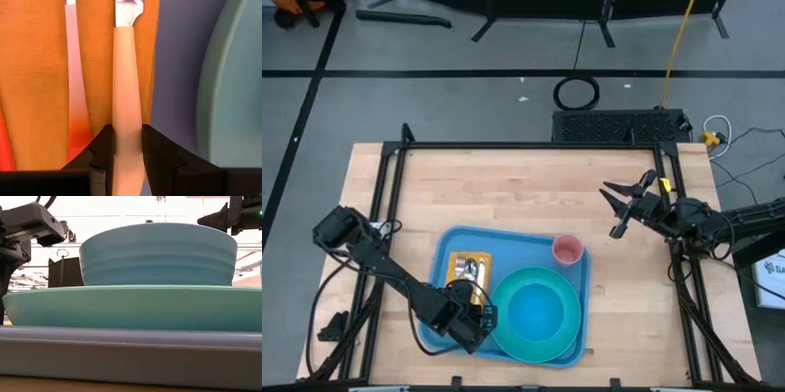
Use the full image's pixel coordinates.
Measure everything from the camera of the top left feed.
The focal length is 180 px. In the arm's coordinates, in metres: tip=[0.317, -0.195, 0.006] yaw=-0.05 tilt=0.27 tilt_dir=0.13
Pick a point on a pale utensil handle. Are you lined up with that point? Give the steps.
Pale utensil handle: pixel (126, 81)
Going straight down, the gripper lands at: (125, 130)
Offset right in the image ≈ -0.002 m
Offset up in the image ≈ 0.031 m
Image right, in the arm's axes = (cos(yaw), sin(yaw)) = (cos(-0.05), sin(-0.05)) = (0.999, -0.050)
Image up, in the arm's axes = (-sin(yaw), cos(yaw)) = (0.050, 0.999)
Move = offset right × image right + offset up × image up = -0.002 × (0.999, -0.050) + 0.031 × (0.050, 0.999) = (0.000, 0.031) m
Target = tip + move = (0.317, -0.195) + (0.000, 0.031) = (0.317, -0.164) m
Length of the move = √(0.000² + 0.031²) = 0.031 m
Lined up (within 0.02 m)? 0.031 ≥ 0.02, so no
